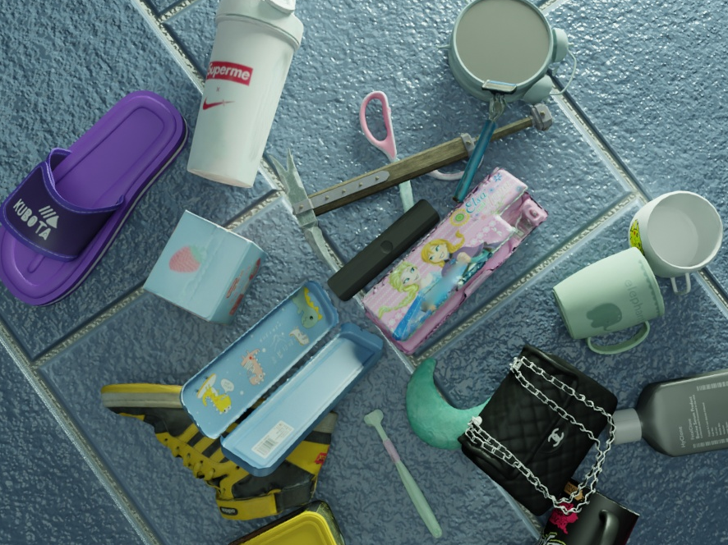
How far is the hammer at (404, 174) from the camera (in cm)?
85.2
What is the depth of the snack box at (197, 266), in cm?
80.1
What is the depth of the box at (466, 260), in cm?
83.6
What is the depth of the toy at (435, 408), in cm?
83.4
